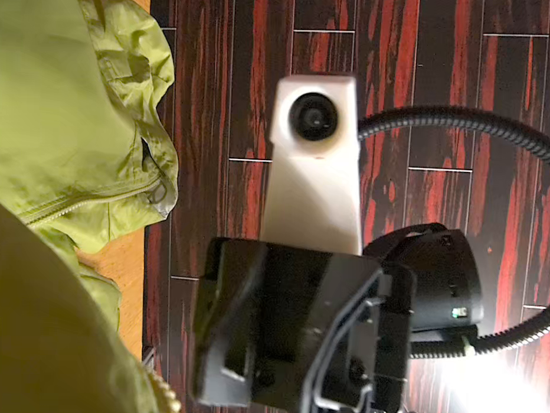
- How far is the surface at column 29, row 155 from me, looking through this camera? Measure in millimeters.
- Approx. 312 mm
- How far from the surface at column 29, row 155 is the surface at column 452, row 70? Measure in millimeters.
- Approx. 698 mm
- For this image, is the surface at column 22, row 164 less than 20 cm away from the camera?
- Nope
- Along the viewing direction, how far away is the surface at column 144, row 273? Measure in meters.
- Approx. 0.784 m
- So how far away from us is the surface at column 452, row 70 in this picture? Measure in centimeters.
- Approx. 73.9 cm
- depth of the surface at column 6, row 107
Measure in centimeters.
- Approx. 27.5 cm
